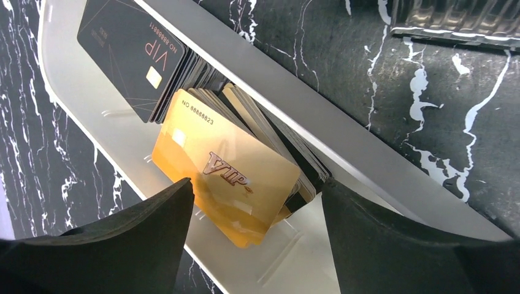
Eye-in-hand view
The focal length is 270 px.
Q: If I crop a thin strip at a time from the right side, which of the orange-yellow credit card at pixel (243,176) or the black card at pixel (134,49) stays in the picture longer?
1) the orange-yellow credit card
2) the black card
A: 2)
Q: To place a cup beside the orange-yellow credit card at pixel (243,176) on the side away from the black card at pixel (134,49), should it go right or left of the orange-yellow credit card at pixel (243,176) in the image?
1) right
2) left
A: 1)
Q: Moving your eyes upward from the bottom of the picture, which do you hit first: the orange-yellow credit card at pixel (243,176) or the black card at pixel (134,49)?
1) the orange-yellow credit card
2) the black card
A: 1)
